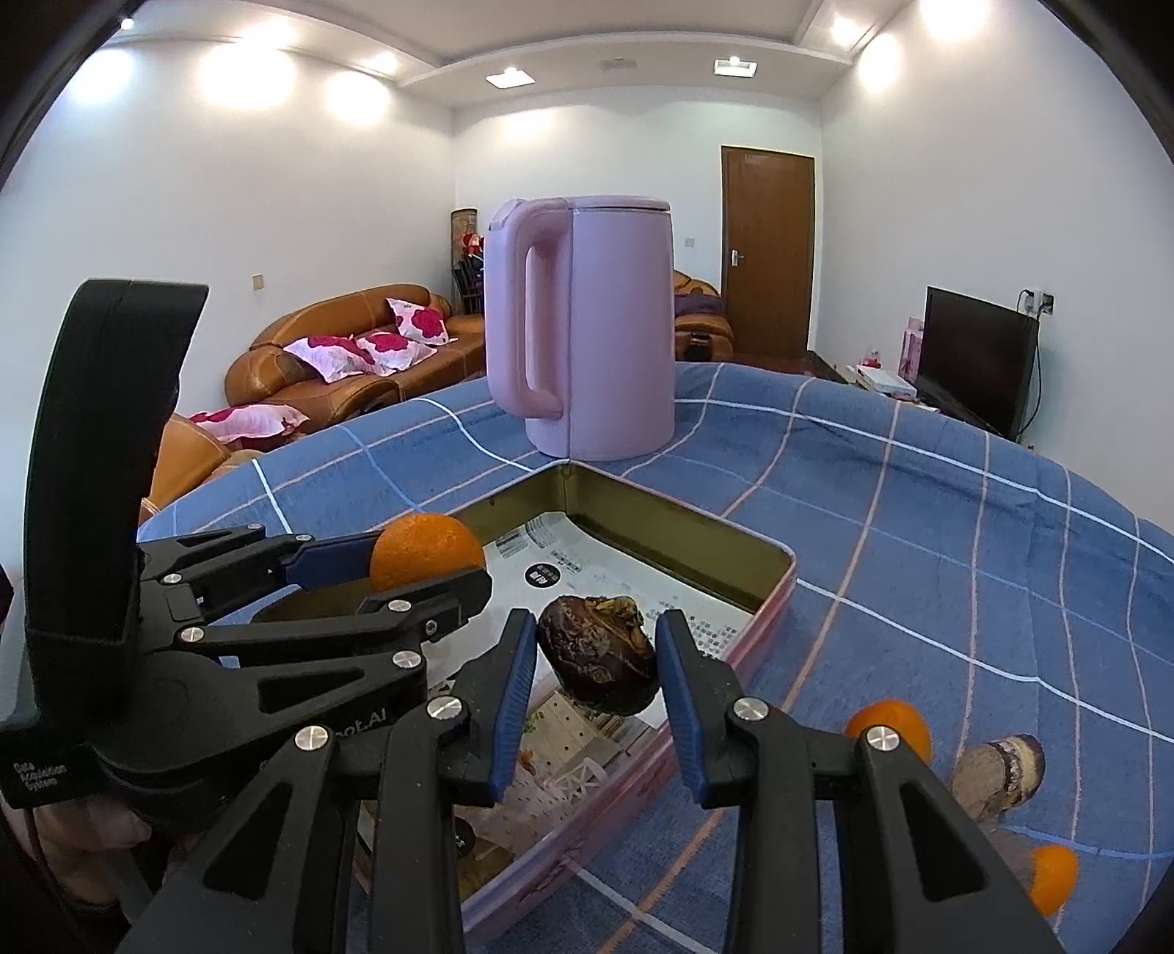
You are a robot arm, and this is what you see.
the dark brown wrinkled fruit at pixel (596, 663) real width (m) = 0.026
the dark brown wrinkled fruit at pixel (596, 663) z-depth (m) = 0.107
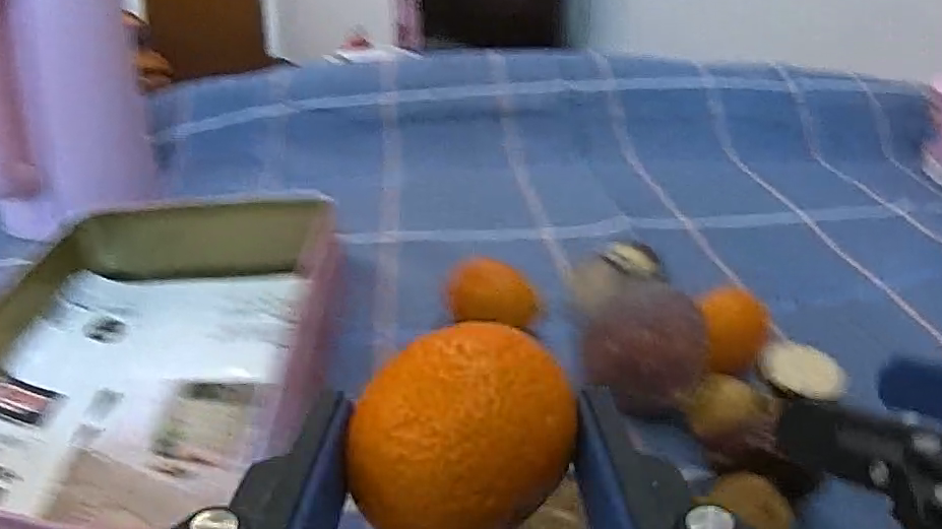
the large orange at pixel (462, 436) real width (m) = 0.044
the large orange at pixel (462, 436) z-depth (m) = 0.098
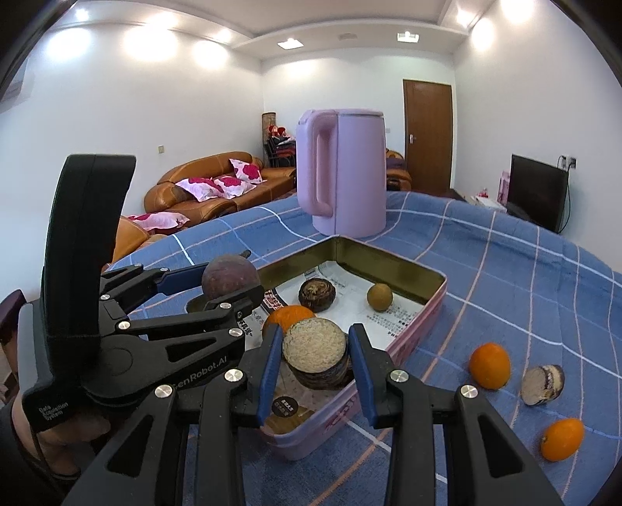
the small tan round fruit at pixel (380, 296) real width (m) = 0.027
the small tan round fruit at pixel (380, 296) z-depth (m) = 0.225
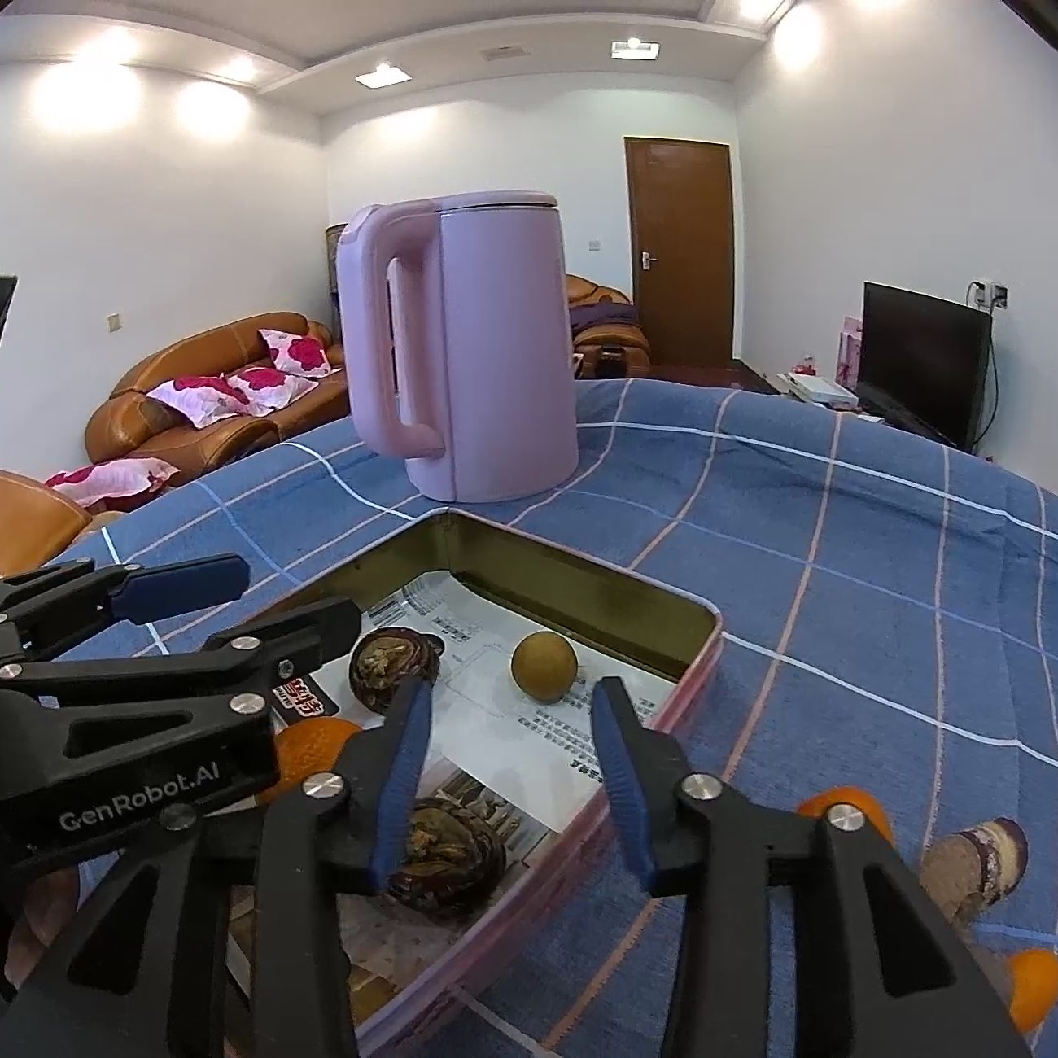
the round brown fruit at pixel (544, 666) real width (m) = 0.027
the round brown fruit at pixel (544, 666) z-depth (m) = 0.187
